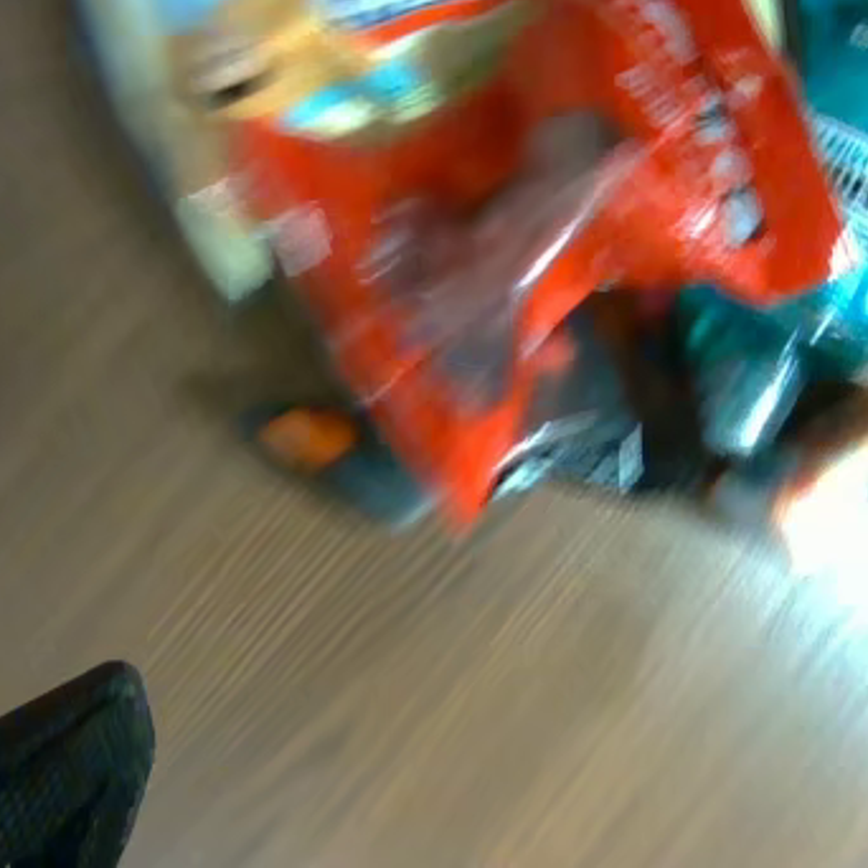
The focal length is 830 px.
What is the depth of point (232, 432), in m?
0.257
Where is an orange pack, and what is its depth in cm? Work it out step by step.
Location: (612, 171)
Opposite edges: (328, 337), (787, 75)
Size in pixels = √((787 − 328)² + (337 − 75)²) = 529 px
Physical size ≈ 14.2 cm
Distance = focal length × physical size / size in pixels = 830 × 14.2 / 529 = 22.3 cm
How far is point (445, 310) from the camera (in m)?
0.212
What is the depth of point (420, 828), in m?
0.280
